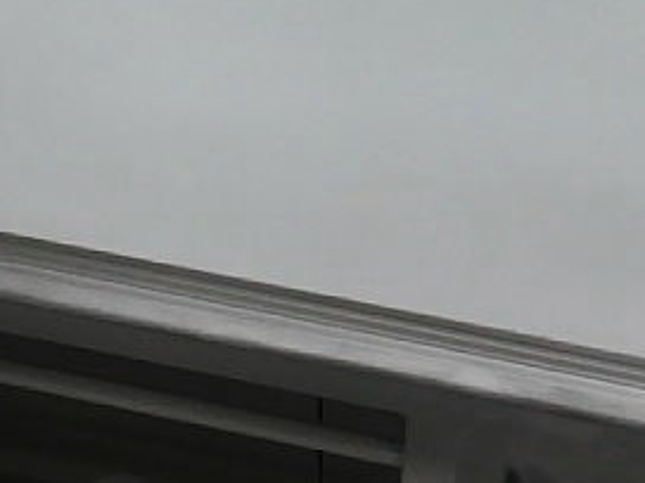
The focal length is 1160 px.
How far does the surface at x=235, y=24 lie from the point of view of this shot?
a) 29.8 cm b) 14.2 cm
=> a
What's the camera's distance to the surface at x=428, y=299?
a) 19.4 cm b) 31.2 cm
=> b
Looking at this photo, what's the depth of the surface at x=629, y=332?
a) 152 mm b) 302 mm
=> b
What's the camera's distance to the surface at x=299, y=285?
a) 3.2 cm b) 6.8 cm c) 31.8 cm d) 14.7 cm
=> c
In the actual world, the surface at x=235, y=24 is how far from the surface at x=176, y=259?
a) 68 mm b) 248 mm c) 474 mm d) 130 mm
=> a
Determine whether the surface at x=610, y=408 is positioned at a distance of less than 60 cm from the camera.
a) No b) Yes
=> b
